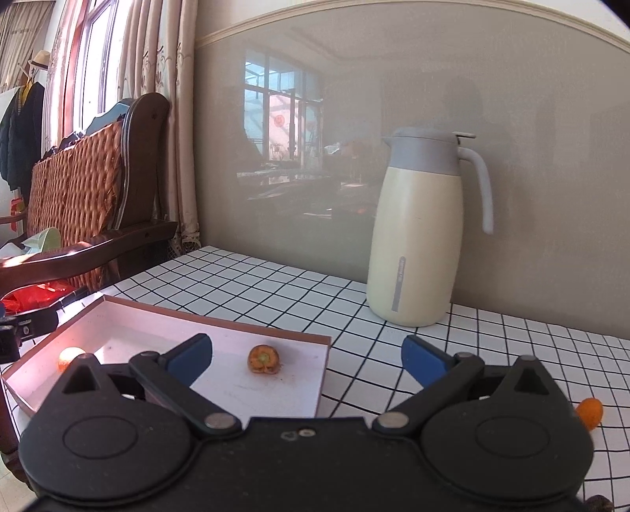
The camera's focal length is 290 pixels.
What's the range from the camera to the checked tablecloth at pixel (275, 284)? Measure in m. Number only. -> 0.518
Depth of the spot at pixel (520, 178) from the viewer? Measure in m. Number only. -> 0.367
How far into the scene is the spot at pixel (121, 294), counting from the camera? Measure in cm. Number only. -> 45.0
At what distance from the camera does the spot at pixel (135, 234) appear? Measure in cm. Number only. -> 57.2
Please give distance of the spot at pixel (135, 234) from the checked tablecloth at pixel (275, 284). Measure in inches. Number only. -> 13.6
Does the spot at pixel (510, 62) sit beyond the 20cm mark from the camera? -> Yes
